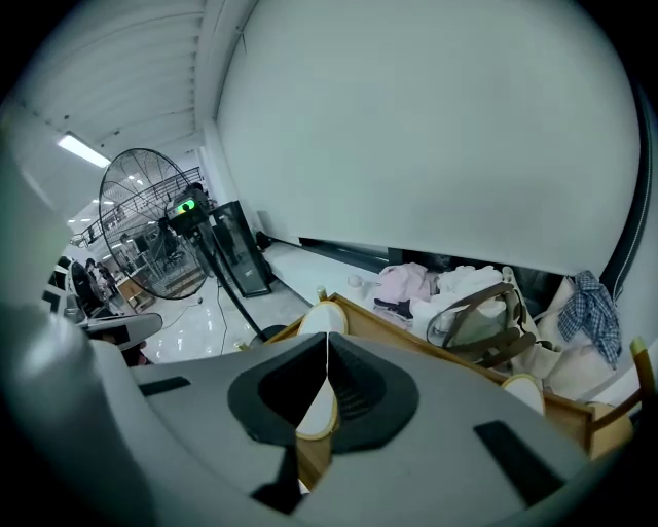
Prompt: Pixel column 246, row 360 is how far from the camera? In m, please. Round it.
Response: It's about 0.06 m away.

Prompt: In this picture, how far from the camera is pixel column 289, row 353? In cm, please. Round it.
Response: Approximately 8 cm.

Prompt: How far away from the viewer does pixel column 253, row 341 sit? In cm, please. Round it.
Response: Maybe 105 cm.

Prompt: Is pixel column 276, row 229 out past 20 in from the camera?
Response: Yes

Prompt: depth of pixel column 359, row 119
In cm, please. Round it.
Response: It's 44 cm away.

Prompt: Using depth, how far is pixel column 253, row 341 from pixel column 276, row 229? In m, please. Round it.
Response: roughly 1.03 m

